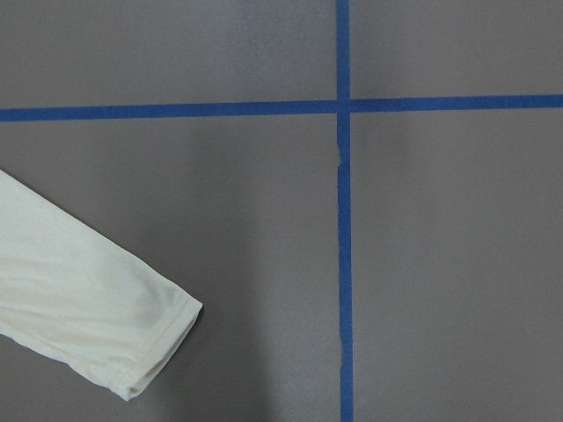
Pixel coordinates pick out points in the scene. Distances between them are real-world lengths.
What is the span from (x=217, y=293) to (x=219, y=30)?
0.674ft

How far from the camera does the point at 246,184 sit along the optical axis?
0.318 meters

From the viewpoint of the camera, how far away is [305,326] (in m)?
0.321

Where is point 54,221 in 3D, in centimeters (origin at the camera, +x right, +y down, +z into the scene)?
(-18.0, 1.0, 32.2)

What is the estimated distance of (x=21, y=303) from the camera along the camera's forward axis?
0.321 m

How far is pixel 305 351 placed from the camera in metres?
0.322

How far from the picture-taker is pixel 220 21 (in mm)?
314

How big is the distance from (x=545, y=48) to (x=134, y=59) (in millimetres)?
316

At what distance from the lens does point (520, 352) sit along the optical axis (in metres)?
0.317

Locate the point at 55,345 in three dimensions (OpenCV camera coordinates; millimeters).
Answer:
(-179, 107, 320)

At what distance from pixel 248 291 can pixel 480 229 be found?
0.187 m

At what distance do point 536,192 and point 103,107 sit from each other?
13.47 inches

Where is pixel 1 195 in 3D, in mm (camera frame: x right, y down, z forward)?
(-224, -11, 322)

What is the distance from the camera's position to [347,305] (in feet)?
1.046

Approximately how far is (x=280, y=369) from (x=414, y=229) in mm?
153

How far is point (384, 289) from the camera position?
318 mm

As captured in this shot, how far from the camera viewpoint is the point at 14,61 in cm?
32.0

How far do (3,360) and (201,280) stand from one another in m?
0.178
